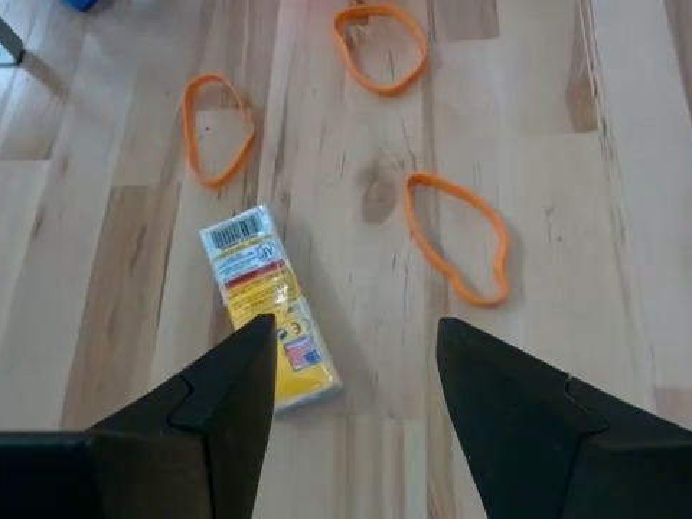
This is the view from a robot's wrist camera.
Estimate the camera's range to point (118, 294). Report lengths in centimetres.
23.7
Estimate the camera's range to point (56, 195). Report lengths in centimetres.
26.1
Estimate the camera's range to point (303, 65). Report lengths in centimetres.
27.8
